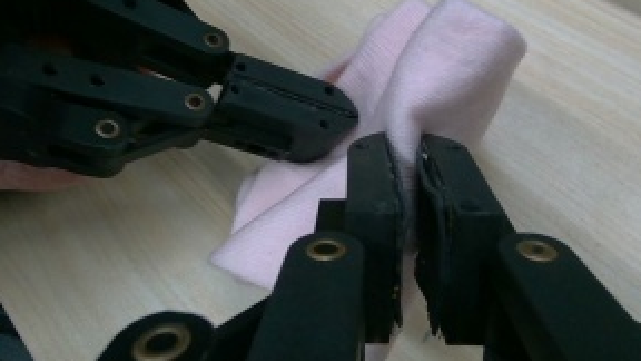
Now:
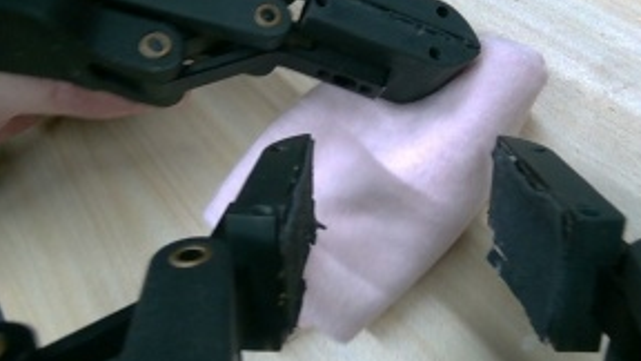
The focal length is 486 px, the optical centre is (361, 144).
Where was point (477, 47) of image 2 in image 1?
moved
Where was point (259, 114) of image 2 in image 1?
hidden
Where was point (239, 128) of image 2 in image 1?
hidden
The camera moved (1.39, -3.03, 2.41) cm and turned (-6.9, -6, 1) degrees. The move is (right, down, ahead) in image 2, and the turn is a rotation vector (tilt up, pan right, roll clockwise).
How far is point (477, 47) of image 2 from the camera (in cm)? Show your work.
Match in image 1: it moved, so can't triangulate
Depth by eye ≈ 11.1 cm
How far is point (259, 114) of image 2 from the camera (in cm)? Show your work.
Match in image 1: hidden, so can't triangulate
Depth by eye ≈ 16.8 cm
